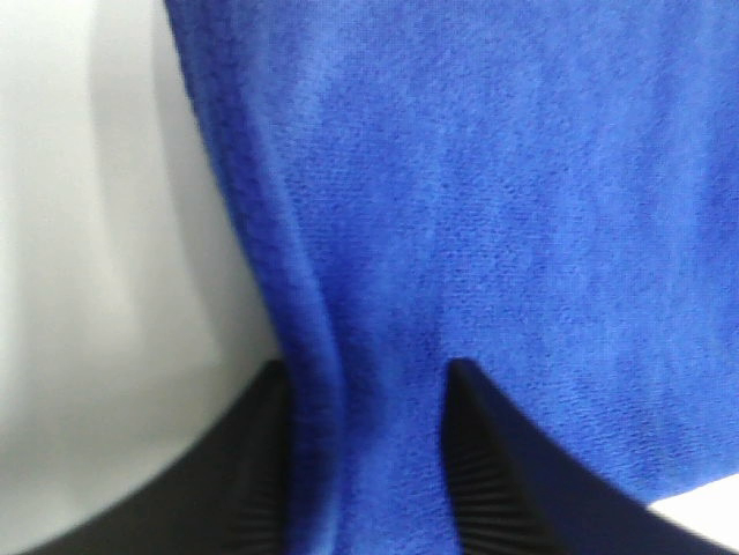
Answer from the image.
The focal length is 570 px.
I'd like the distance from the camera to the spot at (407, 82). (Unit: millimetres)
119 millimetres.
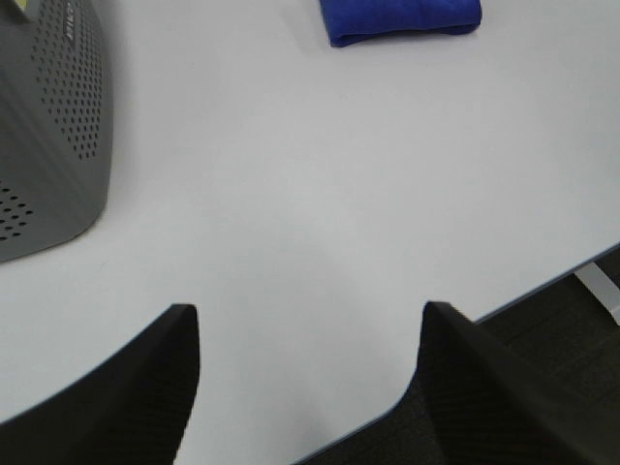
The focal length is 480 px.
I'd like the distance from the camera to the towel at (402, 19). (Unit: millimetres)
514 millimetres.
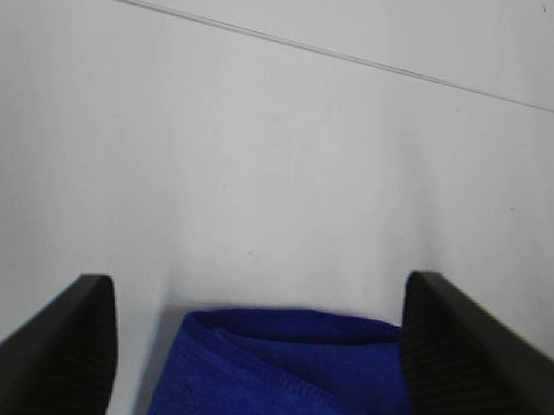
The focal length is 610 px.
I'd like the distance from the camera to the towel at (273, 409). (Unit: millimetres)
267 millimetres.
